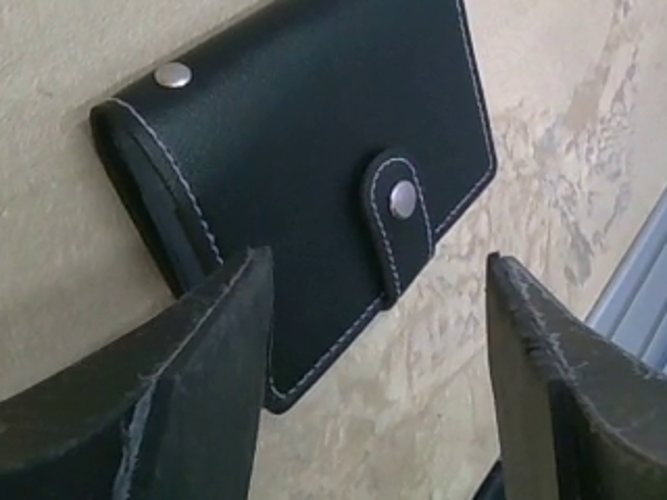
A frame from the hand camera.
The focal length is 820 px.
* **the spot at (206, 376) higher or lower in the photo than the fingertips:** lower
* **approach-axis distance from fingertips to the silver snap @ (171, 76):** 3 cm
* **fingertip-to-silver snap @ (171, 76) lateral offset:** 4 cm to the left
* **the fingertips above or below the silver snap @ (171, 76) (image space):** below
